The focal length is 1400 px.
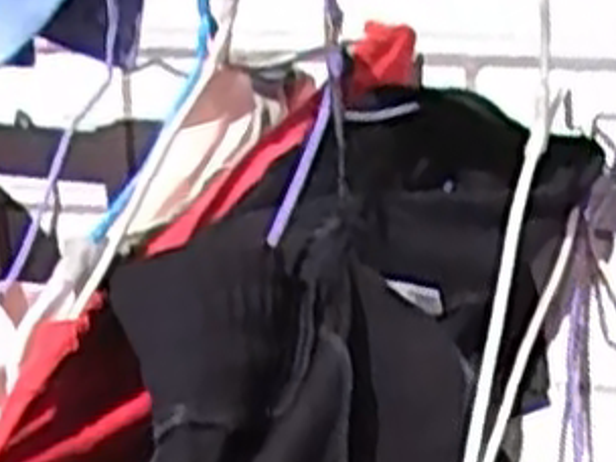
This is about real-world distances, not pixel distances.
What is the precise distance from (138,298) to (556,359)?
409mm

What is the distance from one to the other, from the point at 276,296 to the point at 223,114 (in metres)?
0.204

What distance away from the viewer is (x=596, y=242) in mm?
856

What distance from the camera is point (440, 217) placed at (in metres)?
0.724

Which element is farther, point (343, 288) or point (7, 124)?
point (7, 124)

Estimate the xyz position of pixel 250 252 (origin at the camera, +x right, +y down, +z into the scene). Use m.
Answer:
(-0.022, 0.008, 0.543)

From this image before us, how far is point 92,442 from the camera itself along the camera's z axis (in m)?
0.554

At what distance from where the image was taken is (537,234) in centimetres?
75.3

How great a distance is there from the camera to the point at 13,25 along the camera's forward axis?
597mm

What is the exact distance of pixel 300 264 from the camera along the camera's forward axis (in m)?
0.595

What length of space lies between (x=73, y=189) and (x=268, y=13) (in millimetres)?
169

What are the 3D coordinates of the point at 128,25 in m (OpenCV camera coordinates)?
(-0.081, -0.093, 0.628)

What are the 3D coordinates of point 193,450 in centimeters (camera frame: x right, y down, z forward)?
(-4.0, 7.7, 49.6)

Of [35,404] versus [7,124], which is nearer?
[35,404]

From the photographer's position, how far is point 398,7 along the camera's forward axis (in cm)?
74.8

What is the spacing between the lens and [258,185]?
66.7cm

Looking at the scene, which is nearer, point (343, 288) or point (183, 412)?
point (183, 412)

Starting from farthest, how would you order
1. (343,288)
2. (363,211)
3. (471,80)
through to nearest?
(471,80)
(363,211)
(343,288)

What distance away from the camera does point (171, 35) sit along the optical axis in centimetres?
82.6

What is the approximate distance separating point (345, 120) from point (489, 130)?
20.6 centimetres

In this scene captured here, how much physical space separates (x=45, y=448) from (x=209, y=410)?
77mm

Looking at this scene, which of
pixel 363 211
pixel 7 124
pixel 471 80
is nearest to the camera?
pixel 363 211

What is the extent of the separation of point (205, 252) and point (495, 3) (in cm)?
30.7
